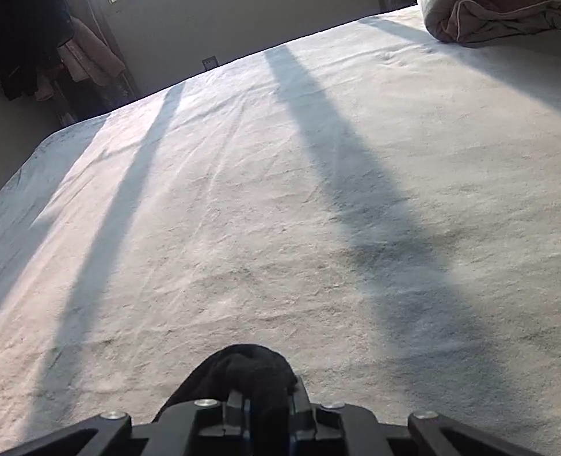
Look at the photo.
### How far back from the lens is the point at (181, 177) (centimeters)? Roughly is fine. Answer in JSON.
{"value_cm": 65}

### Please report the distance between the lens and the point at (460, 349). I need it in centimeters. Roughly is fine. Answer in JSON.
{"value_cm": 25}

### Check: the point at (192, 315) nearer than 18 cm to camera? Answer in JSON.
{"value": false}

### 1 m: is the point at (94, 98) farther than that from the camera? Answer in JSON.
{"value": true}

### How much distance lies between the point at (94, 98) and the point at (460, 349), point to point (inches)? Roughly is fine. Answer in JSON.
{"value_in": 101}

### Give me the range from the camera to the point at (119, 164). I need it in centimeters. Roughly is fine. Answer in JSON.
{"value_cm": 87}

